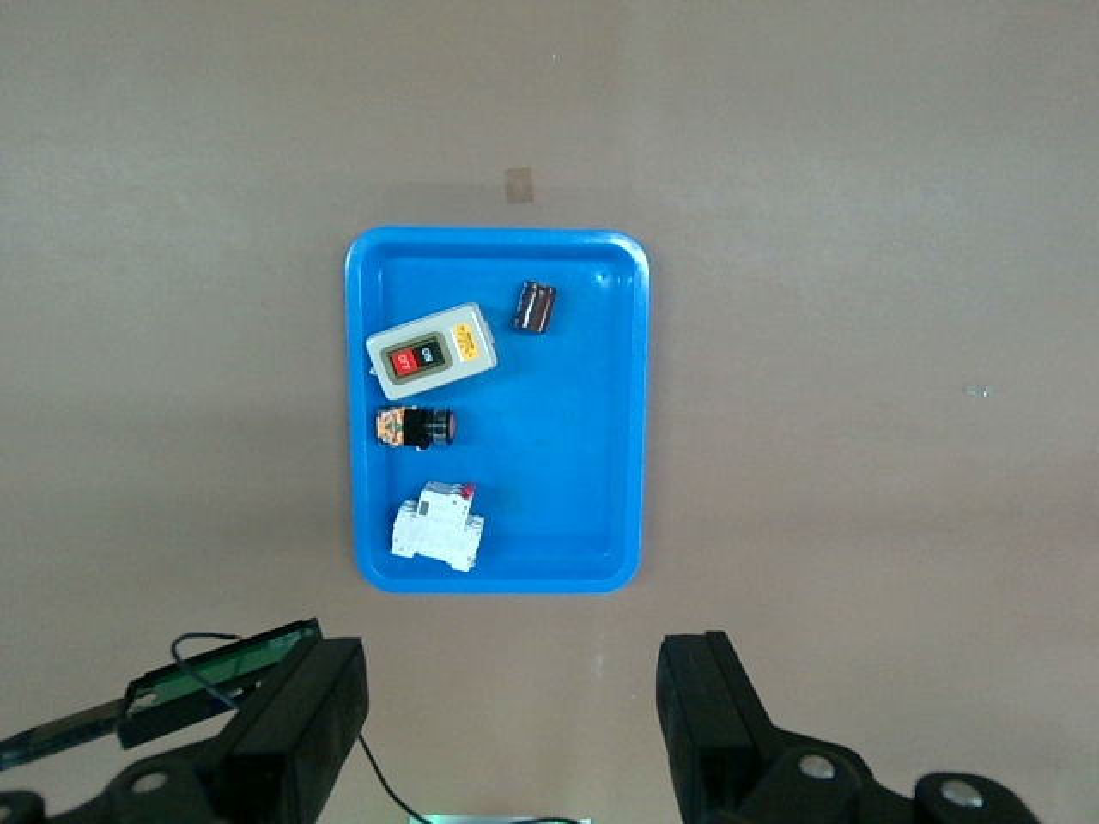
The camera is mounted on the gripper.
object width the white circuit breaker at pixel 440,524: 8 cm.
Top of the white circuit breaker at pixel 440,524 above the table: 4 cm.
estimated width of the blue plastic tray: 26 cm.
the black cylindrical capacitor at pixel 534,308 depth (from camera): 58 cm.
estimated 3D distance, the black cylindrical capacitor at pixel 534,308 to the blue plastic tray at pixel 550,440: 13 cm.
